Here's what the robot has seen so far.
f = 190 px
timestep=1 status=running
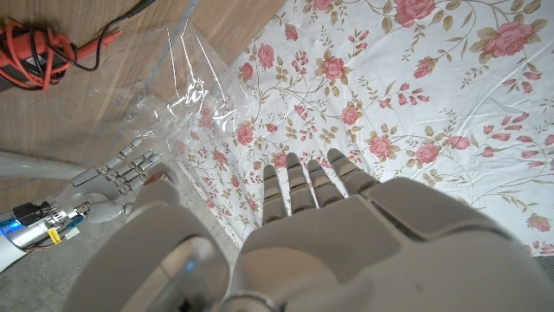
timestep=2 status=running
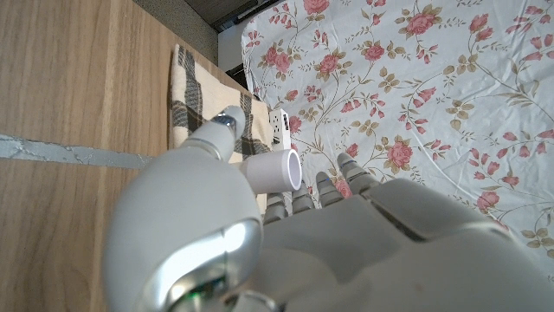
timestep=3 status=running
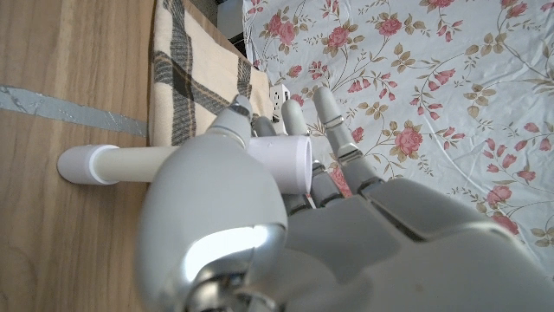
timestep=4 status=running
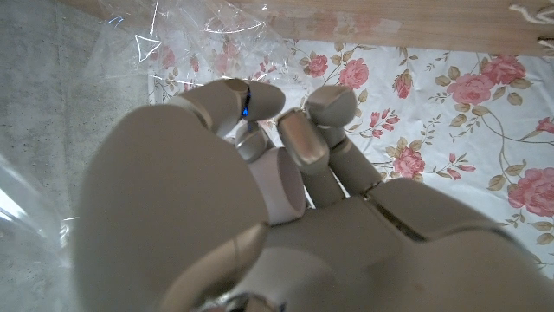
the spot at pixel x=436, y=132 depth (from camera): 0.379 m.
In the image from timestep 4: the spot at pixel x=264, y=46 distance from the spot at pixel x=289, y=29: 0.110 m.
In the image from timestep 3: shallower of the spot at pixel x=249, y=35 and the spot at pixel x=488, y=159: The spot at pixel x=488, y=159.
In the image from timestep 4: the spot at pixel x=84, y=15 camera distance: 0.600 m.
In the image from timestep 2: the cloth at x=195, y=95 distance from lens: 0.324 m.
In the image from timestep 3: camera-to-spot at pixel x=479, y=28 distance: 0.420 m.
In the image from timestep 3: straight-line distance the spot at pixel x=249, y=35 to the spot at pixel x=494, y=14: 0.596 m.
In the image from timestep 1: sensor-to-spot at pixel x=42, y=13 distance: 0.224 m.
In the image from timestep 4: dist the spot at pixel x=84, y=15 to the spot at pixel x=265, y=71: 0.604 m.
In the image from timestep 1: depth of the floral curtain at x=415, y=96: 0.465 m.
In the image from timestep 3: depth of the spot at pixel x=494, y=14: 0.411 m.
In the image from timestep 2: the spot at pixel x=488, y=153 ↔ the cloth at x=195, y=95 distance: 0.638 m.
